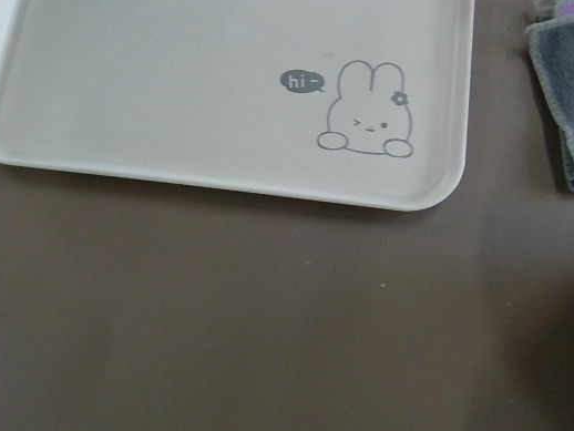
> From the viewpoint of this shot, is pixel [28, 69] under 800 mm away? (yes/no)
yes
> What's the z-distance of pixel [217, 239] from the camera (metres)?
0.311 m
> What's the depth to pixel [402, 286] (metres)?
0.306 m
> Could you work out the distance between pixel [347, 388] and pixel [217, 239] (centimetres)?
11.5 cm
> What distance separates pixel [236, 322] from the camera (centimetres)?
30.1 cm
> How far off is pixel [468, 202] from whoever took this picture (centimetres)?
31.7 cm
